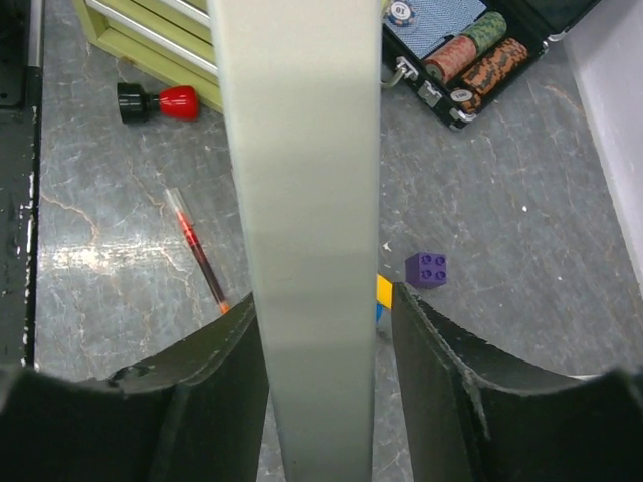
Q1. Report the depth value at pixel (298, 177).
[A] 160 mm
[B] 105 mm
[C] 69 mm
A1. [C]

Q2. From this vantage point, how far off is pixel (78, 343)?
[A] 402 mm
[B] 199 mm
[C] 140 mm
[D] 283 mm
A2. [A]

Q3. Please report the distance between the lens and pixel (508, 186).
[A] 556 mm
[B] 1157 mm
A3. [A]

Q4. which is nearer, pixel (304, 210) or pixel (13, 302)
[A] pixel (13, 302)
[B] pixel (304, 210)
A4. [B]

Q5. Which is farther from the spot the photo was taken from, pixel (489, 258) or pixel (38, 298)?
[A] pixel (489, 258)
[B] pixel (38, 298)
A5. [A]

